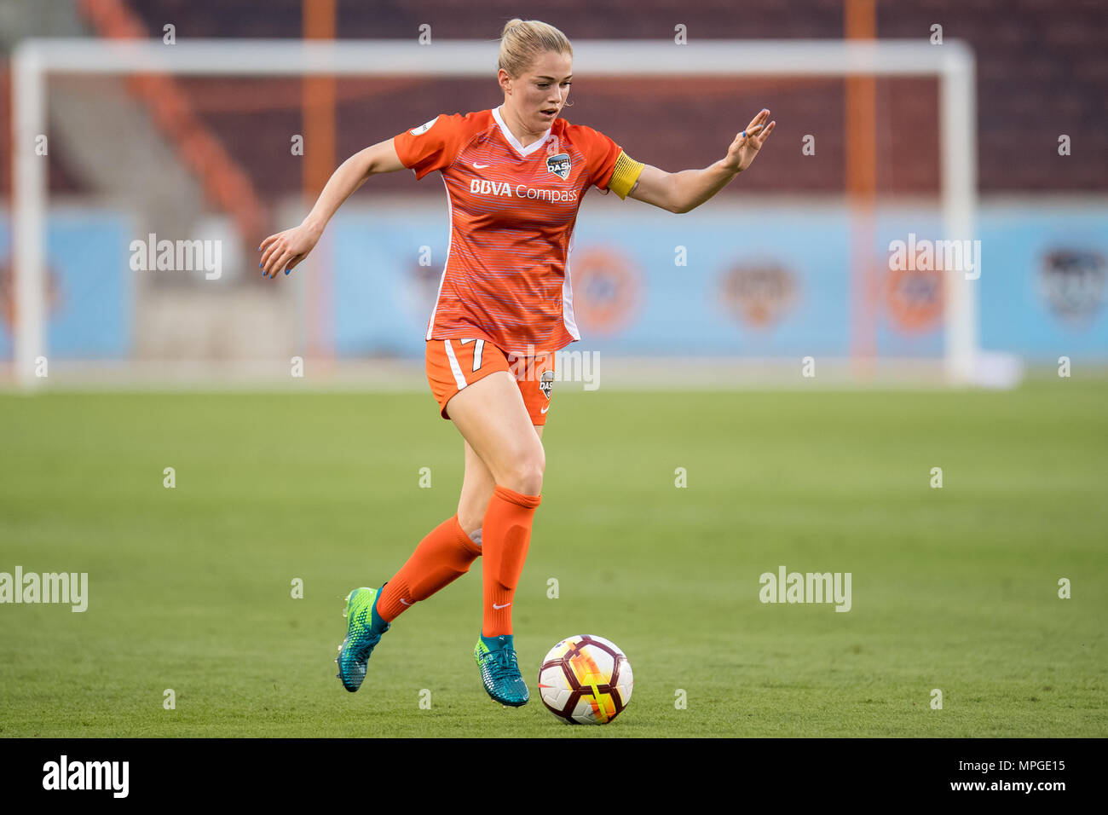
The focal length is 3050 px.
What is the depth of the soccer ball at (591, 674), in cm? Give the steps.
Opposite edges: (538, 679), (633, 679)
Actual size ≈ 29.5 cm
Apparent size = 633 - 538 = 95 px
Depth = focal length × actual size / apparent size = 3050 × 29.5 / 95 = 947.1 cm
